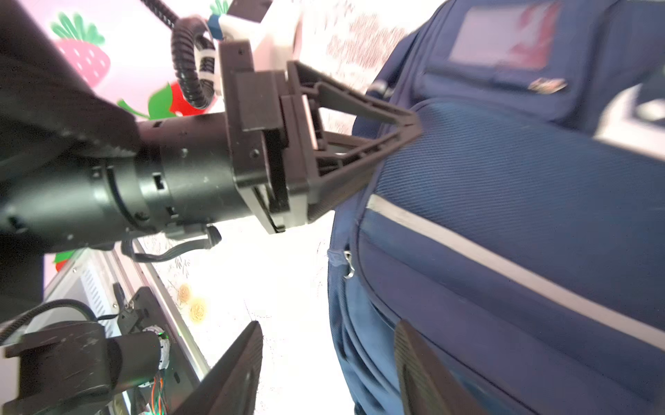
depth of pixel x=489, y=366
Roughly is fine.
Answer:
It's about 0.13 metres away.
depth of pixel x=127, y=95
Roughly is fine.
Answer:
It's about 0.41 metres away.
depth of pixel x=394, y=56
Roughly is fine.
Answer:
It's about 0.28 metres away.
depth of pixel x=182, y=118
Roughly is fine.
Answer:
It's about 0.11 metres away.
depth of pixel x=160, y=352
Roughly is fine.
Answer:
It's about 0.33 metres away.
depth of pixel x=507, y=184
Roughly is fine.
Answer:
It's about 0.17 metres away.
